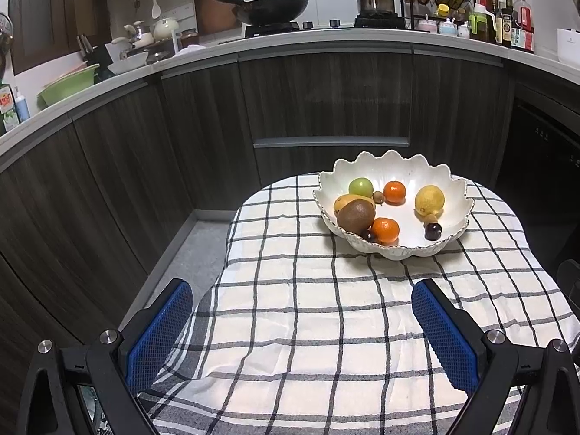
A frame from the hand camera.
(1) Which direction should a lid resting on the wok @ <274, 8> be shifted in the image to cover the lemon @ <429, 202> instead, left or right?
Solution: Right
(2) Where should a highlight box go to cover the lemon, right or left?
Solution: Right
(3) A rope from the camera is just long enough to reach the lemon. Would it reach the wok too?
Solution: No
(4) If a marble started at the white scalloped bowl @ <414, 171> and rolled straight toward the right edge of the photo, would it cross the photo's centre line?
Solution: No
